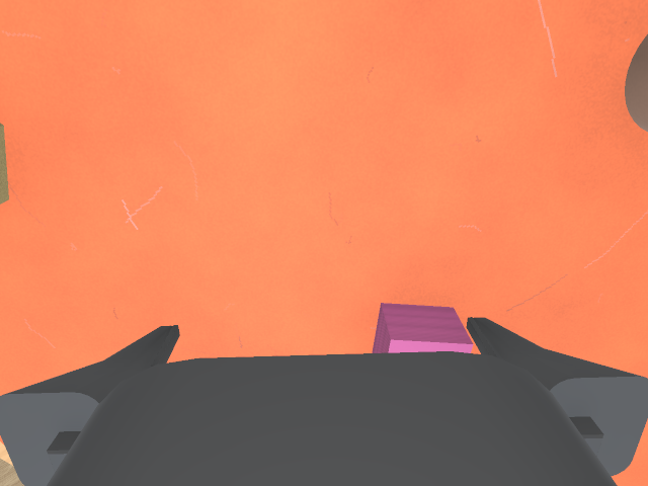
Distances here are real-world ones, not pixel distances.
Going straight from pixel column 325, row 70 to pixel column 436, row 169 covers 4 centimeters.
Going straight from pixel column 274, row 307 to pixel column 616, row 48 covers 12 centimeters.
Going straight from pixel column 107, row 140 to pixel column 293, row 58 covers 6 centimeters.
Looking through the camera, pixel column 447, row 184 is about 13 centimeters away.
The photo places pixel column 274, row 307 at a depth of 15 centimeters.
The camera sees pixel column 107, row 140 at a depth of 12 centimeters.
Pixel column 293, row 58 has a depth from the camera of 11 centimeters.
